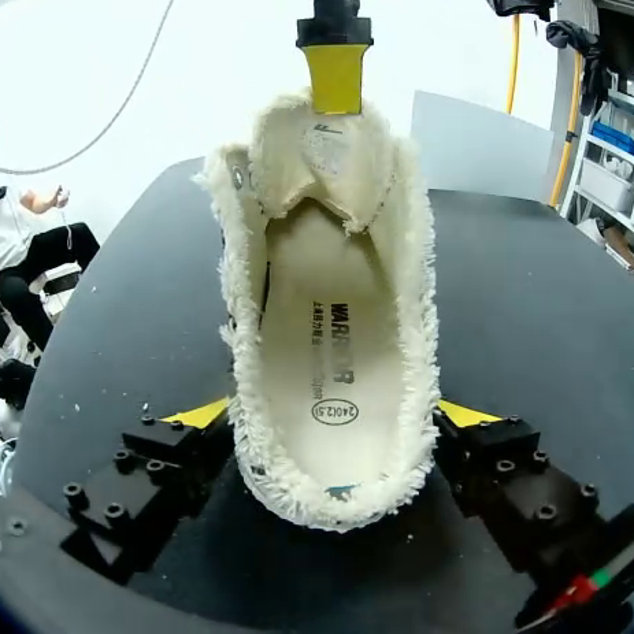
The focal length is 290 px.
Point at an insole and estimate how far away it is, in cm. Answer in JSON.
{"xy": [329, 333], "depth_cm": 12.6}
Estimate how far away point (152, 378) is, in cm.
13.3
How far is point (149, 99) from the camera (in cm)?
90.8
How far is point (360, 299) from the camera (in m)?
0.136
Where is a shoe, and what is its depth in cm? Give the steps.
Position in the image: (306, 415)
Opposite edges: (225, 325), (433, 298)
Size in pixels = sqrt((433 - 225)^2 + (325 - 298)^2) = 210 px
Real size: about 6.9 cm
Depth = focal length * real size / size in pixels = 290 * 6.9 / 210 = 9.5 cm
